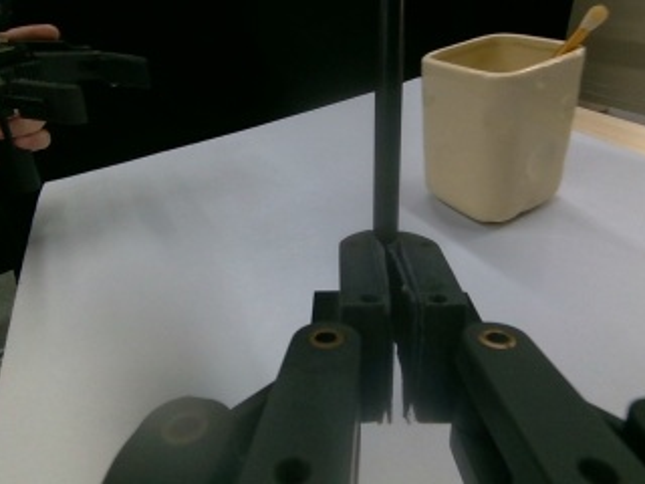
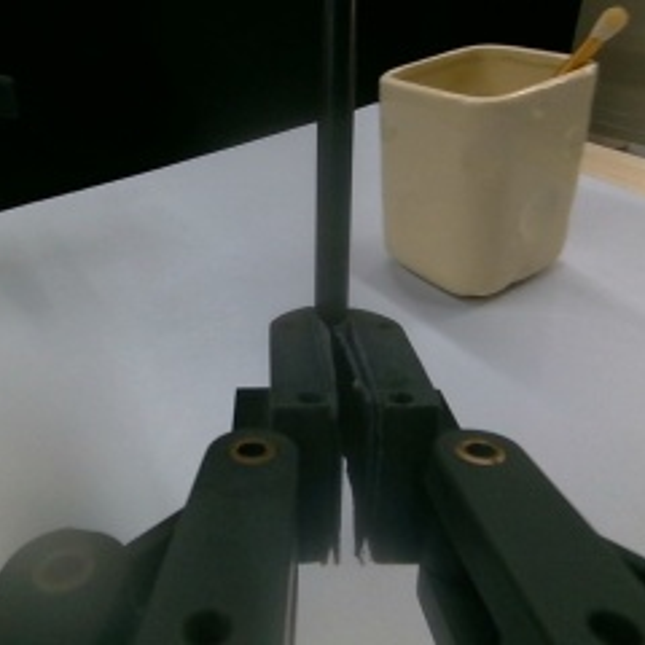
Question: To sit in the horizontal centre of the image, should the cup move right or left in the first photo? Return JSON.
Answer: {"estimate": "left"}

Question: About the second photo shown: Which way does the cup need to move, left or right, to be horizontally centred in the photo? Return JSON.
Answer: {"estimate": "left"}

